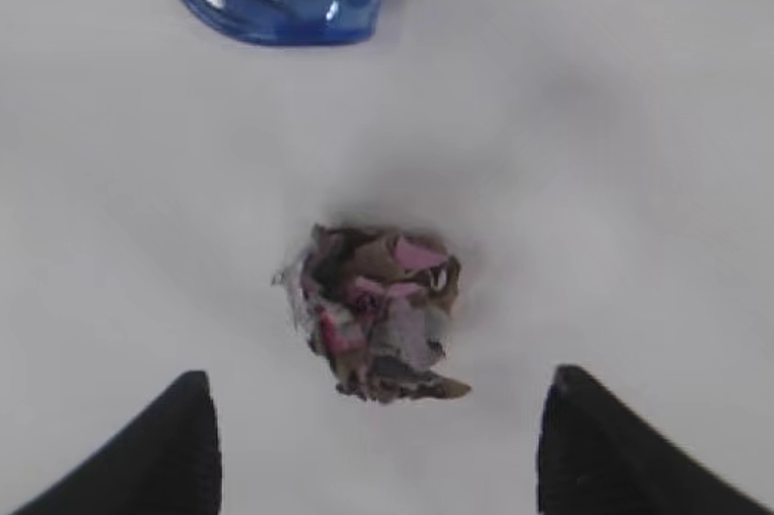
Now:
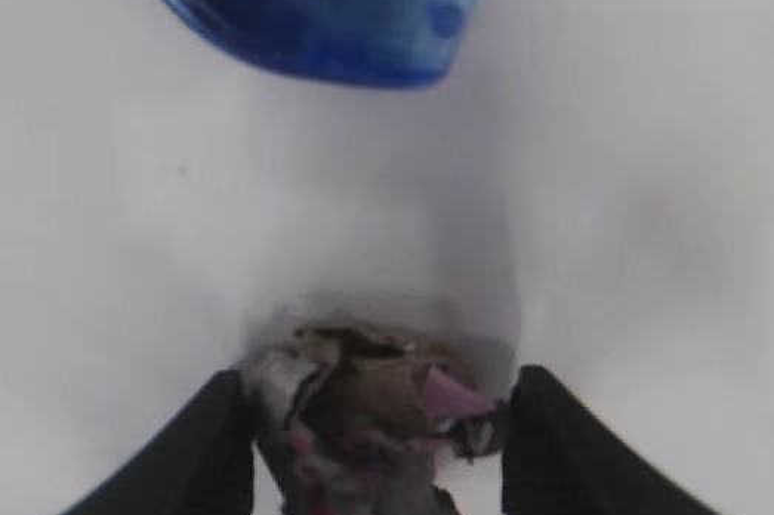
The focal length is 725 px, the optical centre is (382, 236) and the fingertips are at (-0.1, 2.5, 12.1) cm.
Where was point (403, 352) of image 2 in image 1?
[383, 234]
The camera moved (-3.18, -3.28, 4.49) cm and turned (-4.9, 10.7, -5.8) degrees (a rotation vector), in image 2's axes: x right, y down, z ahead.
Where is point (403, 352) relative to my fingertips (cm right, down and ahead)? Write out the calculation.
Same point in image 1: (383, 234)
Lens distortion: small
Corrected for the turn = (383, 234) rotated by (4.9, -10.7, 5.8) degrees = (249, 164)
Disparity in y = 164 - 352 = -188 px
Pixels from centre = 164 - 236 = -72 px
Depth = (focal length * move down - pixels from centre * move ahead) / disparity = (725 * (-3.28) - (-72) * 4.49) / (-188) = (-2378 - (-323.28)) / (-188) = -2054.72 / (-188) = 10.9 cm
Right of the camera = (x - centre x) * depth / focal length = (403 - 382) * 10.9 / 725 = 0.3 cm
Down from the camera = (y - centre y) * depth / focal length = (352 - 236) * 10.9 / 725 = 1.7 cm
From the fingertips = (right, down, depth) - fingertips = (0.3, 1.7, 10.9) - (-0.1, 2.5, 12.1) = (0.4, -0.8, -1.2) cm
Is that point where the fingertips would close? maybe
